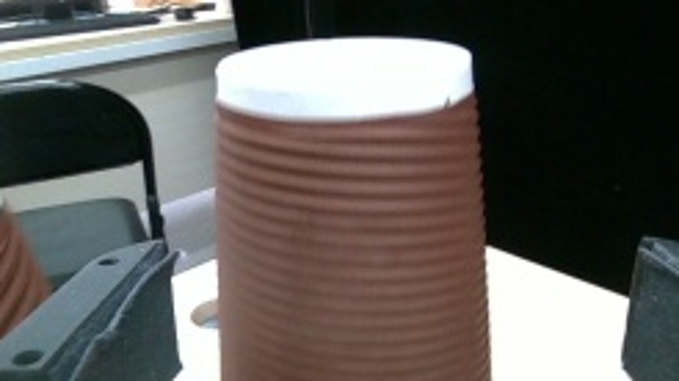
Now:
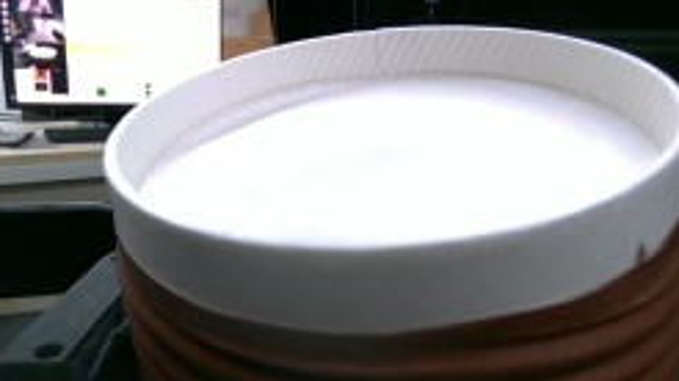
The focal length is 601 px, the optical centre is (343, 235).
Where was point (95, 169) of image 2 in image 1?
[43, 65]
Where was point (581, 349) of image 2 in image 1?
on the gripper
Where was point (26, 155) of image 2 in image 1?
out of view
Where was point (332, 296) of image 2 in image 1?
moved
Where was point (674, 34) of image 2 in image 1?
out of view
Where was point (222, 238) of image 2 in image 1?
moved
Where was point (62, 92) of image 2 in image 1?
out of view
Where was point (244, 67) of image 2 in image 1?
out of view
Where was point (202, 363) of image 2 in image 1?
on the gripper
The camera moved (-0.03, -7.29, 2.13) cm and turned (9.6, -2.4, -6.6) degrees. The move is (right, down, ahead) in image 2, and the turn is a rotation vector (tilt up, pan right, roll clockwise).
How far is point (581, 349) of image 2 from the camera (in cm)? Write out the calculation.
In image 1: it moves with the camera, so can't triangulate
Depth ~ 5.7 cm
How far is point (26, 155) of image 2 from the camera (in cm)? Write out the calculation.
In image 1: out of view, so can't triangulate
Depth ~ 138.7 cm
